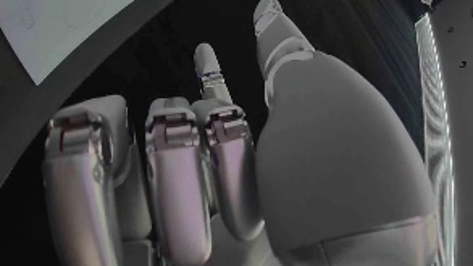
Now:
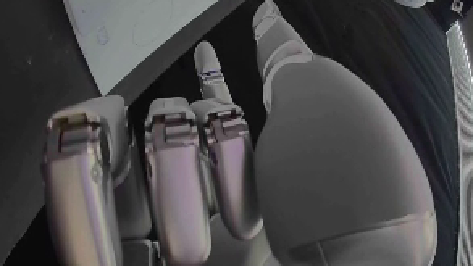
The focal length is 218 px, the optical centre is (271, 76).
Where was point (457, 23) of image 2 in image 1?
[427, 15]
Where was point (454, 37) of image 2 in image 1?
[423, 29]
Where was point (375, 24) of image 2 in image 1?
[344, 11]
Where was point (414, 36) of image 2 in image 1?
[383, 25]
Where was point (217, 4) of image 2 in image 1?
out of view
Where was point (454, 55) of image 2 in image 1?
[422, 47]
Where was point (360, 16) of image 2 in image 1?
[330, 2]
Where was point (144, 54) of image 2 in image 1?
[81, 36]
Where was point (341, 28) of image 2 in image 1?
[309, 12]
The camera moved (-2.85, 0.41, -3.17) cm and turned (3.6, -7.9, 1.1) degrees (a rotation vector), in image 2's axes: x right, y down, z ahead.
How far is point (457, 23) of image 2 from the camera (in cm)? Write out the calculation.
In image 1: (427, 15)
Lens distortion: too large to triangulate
Depth by eye ≈ 246.2 cm
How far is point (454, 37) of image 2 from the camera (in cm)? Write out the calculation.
In image 1: (423, 29)
Lens distortion: too large to triangulate
Depth by eye ≈ 238.4 cm
